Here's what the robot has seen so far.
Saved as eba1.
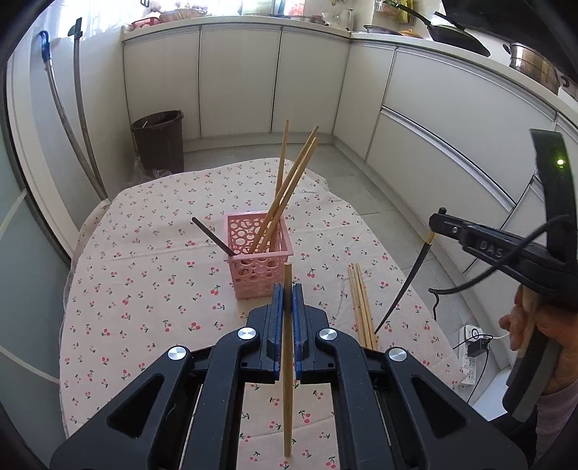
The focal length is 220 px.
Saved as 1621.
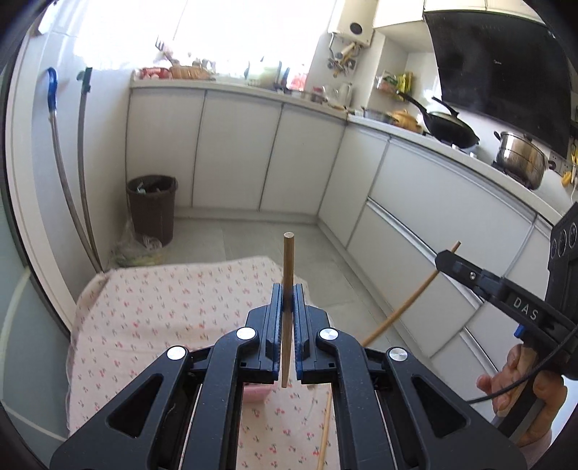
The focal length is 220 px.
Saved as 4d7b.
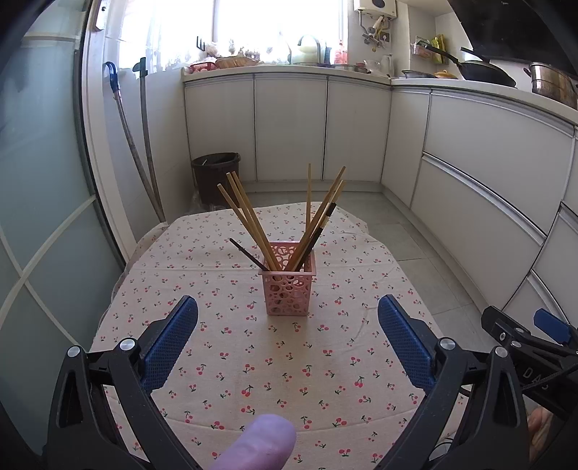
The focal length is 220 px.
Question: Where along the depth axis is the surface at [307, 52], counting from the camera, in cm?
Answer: 121.7 centimeters

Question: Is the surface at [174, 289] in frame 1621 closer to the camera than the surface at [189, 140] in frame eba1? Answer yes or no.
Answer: yes

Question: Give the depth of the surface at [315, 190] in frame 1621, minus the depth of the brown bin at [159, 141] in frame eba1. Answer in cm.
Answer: 63.3 centimeters

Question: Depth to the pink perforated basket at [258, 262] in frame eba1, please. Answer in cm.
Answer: 25.5 centimeters

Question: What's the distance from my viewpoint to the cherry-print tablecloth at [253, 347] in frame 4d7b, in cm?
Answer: 30.5 centimeters

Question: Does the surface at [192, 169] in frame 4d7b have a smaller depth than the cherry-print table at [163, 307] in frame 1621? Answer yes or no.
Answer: no

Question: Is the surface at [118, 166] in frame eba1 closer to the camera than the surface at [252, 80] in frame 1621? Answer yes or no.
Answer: yes

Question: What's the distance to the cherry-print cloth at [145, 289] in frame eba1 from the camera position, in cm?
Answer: 29.3 centimeters

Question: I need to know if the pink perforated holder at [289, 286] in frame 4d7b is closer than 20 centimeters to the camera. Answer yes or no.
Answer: no

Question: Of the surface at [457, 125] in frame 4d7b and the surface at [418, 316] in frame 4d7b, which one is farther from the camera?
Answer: the surface at [457, 125] in frame 4d7b

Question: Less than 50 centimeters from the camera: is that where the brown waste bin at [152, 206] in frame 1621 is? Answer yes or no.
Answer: no

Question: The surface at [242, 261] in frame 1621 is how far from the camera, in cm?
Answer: 65.1 centimeters

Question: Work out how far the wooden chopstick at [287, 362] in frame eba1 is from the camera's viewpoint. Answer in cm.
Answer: 12.2 centimeters

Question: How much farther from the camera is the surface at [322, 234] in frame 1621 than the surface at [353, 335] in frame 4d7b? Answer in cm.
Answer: 118.3 centimeters

